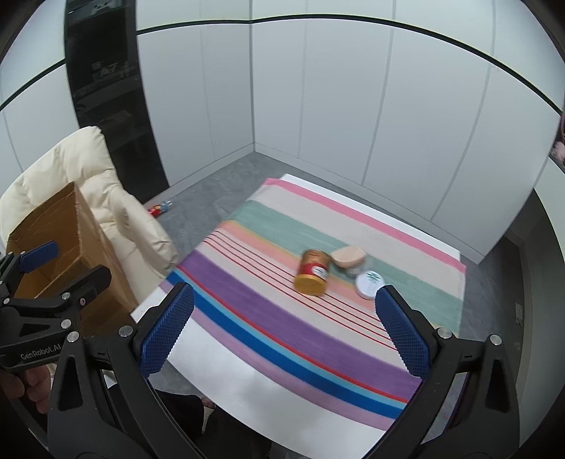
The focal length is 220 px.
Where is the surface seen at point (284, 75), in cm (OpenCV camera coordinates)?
(0.8, -88.9, 110.3)

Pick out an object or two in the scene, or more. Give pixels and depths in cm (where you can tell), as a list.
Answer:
- striped cloth (283,328): 32.4 cm
- beige wooden-lidded jar (349,258): 38.3 cm
- open cardboard box (67,244)
- white table (247,392): 24.6 cm
- white round tin (369,284): 36.4 cm
- black pillar (117,106): 69.8 cm

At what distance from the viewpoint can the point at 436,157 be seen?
831 mm

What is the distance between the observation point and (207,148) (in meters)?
1.308

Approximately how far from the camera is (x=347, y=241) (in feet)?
1.492

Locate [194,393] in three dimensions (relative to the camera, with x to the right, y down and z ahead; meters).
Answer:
(-0.313, 0.599, 0.541)

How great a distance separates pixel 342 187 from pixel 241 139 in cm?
81.2

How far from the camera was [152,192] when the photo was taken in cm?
112.9

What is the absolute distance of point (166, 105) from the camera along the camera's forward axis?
92.2cm

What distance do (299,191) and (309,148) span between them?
2.840 feet

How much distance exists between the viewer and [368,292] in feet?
1.157

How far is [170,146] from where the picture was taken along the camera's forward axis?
1.083m

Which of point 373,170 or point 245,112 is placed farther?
point 245,112

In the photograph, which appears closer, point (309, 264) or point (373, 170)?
point (309, 264)

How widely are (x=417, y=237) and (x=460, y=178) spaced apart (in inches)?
26.58

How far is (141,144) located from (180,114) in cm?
27.9

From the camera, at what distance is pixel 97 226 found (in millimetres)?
382

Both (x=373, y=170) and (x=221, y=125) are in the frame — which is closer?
(x=373, y=170)
